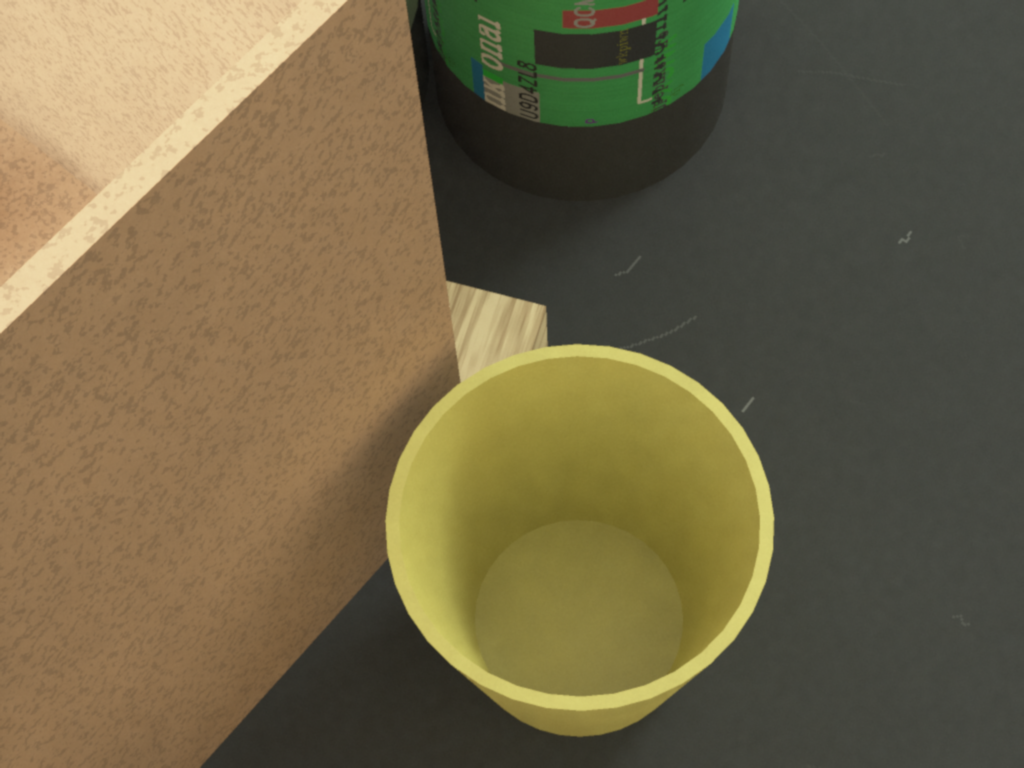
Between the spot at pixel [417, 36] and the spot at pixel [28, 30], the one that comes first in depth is the spot at pixel [28, 30].
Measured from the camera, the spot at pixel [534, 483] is 45.0 centimetres away.
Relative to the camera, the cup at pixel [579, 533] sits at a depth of 46.8 centimetres.
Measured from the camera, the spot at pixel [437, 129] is 52.6 centimetres away.
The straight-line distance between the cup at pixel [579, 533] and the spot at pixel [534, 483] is 2.6 centimetres.
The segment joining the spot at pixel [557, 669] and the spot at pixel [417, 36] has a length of 18.4 centimetres.
